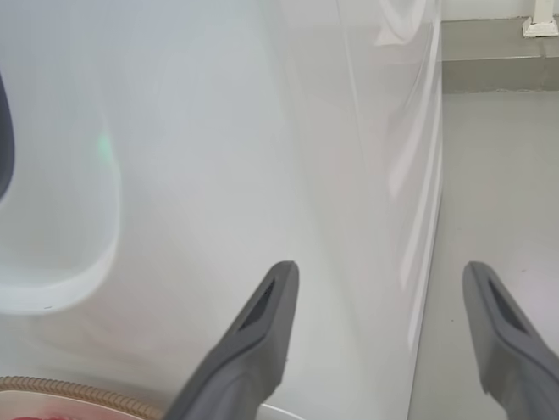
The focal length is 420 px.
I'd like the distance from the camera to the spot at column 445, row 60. 83.2 cm.
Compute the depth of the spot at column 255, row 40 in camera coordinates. 11.7 cm.
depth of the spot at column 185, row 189 17.1 cm.
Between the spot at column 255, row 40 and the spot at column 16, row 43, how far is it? 11.6 cm.
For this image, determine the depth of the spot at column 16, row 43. 18.1 cm.
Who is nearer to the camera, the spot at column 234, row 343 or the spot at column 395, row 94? The spot at column 234, row 343.
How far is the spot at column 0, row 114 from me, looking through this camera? 22.0 cm.
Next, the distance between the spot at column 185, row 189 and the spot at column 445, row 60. 82.6 cm.
